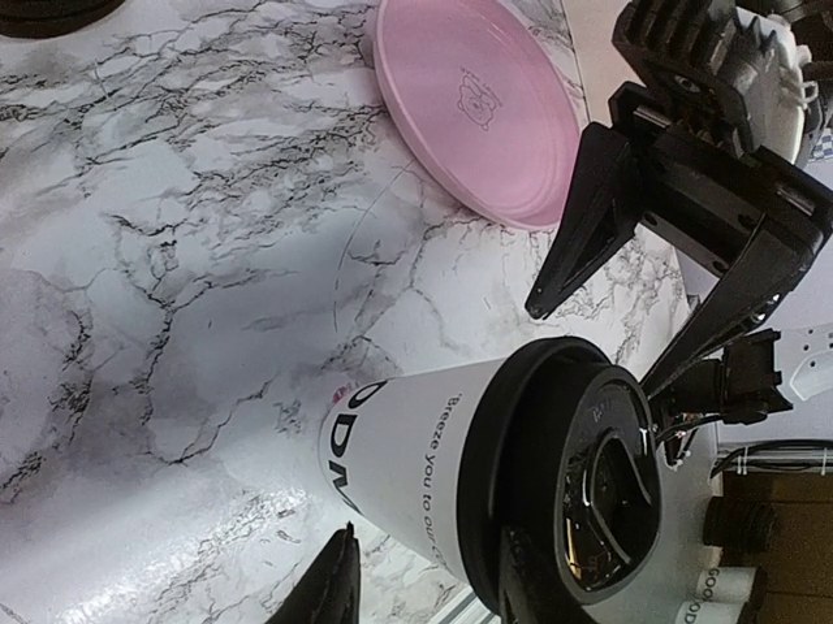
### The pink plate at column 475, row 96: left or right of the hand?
Pretty sure it's right.

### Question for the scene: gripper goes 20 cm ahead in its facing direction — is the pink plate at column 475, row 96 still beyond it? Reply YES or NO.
YES

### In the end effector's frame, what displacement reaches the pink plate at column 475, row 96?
The gripper should go 3.4 cm right, 11.3 cm up and 25.7 cm forward.

